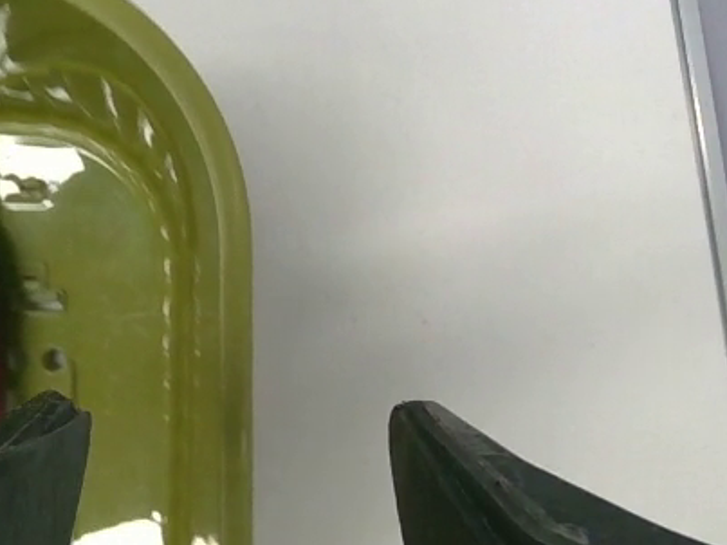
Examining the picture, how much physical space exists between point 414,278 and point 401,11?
0.401ft

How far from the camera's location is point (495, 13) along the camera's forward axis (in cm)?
37.4

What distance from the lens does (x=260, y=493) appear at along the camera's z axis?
0.363 m

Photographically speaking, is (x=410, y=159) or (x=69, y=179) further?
(x=410, y=159)

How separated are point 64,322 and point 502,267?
208mm

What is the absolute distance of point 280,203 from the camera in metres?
0.362

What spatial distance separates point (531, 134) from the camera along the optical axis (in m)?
0.387

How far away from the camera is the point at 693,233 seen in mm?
417

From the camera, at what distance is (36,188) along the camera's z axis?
320 mm

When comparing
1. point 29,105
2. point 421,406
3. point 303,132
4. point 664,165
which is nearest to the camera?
point 421,406

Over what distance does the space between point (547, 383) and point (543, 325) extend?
0.094 ft

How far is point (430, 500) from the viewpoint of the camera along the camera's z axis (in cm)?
12.0

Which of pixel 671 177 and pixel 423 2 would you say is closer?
pixel 423 2

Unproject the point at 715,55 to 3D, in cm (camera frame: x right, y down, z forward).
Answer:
(16.7, -10.4, 40.7)

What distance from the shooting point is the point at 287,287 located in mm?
365

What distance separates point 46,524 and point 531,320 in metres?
0.310

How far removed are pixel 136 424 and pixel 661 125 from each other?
0.949ft

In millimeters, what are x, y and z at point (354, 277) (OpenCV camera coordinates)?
(-5, 2, 373)

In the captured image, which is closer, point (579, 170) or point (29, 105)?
point (29, 105)

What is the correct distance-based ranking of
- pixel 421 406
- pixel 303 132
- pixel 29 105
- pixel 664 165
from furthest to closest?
1. pixel 664 165
2. pixel 303 132
3. pixel 29 105
4. pixel 421 406

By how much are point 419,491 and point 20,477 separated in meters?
0.062

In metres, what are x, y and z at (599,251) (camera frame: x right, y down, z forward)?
(0.114, -0.010, 0.404)

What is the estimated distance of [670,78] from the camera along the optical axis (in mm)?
404
